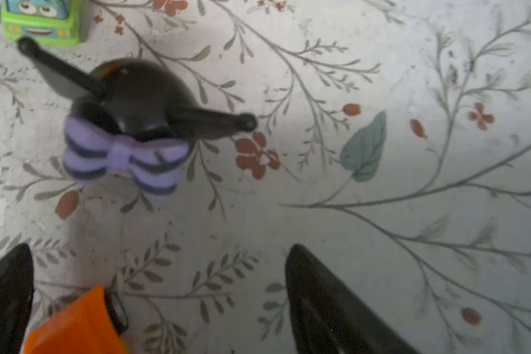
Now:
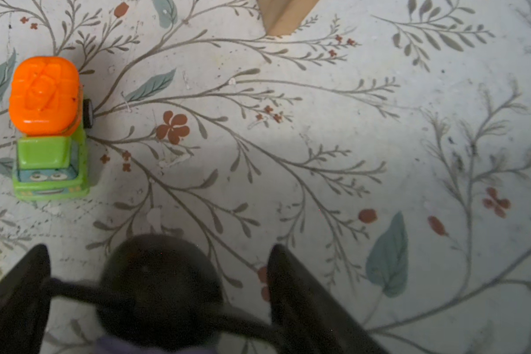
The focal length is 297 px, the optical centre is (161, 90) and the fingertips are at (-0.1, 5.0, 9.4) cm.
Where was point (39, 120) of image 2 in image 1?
out of view
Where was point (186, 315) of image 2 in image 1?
[161, 112]
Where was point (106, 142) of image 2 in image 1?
[101, 3]
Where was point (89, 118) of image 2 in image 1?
out of view
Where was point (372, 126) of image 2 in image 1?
[374, 29]
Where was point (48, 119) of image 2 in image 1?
out of view
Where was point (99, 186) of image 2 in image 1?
[89, 43]
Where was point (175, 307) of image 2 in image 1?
[150, 104]
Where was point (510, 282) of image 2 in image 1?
[475, 186]
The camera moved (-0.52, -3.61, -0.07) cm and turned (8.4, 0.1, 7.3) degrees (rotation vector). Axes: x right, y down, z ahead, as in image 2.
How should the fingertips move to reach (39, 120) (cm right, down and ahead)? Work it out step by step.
Match in image 1: out of view, so can't triangulate
Depth by eye ~ 10.8 cm
Right of the camera = (x - centre x) * depth / focal length = (39 - 161) * 10.8 / 297 = -4.4 cm
Down from the camera = (y - centre y) * depth / focal length = (120 - 90) * 10.8 / 297 = 1.1 cm
Offset = (right, down, depth) - fingertips = (-4.4, 1.1, 10.8) - (-0.1, 5.0, 9.4) = (-4.3, -3.9, 1.4) cm
Is that point where the fingertips would close? no
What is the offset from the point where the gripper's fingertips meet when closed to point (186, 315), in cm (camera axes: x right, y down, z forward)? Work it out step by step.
Match in image 1: (161, 112)
Lens distortion: small, but non-square pixels can throw off triangulation
Depth by eye ~ 7.5 cm
Right of the camera ~ 0.7 cm
Down from the camera ~ 5.3 cm
Offset = (right, down, depth) - fingertips = (0.7, 5.3, 7.5) - (-0.1, 5.0, 9.4) = (0.8, 0.3, -1.9) cm
Is that point where the fingertips would close? yes
